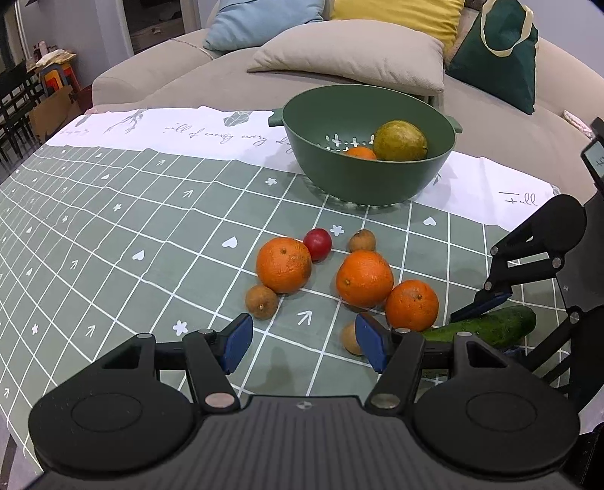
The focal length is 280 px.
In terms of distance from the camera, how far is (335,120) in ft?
1.18

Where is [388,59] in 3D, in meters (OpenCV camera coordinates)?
(0.169, -0.383, 0.445)

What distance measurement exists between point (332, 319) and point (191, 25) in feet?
10.09

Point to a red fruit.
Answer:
(317, 244)

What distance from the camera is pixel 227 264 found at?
25.9 centimetres

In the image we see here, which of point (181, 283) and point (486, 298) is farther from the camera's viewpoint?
point (181, 283)

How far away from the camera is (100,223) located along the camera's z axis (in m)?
0.30

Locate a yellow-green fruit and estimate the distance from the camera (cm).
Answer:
[399, 140], 29.7 cm

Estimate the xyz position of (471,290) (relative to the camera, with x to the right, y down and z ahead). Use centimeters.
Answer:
(16.2, 3.7, 23.5)

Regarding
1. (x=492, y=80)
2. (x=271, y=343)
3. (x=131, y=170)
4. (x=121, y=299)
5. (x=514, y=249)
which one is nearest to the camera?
(x=514, y=249)

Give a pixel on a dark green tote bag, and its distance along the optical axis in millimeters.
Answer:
[498, 53], 413 millimeters

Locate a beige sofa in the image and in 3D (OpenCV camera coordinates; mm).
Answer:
(227, 83), at (-178, -393, 554)

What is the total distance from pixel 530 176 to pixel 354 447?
48.9 cm

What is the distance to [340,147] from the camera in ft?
1.23

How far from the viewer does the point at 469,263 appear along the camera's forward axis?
10.01 inches

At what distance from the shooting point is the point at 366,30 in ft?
1.73

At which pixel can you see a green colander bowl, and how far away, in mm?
[368,177], 240 mm

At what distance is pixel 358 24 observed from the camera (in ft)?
1.85

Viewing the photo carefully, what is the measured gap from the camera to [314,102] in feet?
1.08

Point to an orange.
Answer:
(361, 153)

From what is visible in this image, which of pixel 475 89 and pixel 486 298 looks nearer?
pixel 486 298

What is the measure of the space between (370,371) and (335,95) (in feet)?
1.09

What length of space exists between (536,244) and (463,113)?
45.1cm
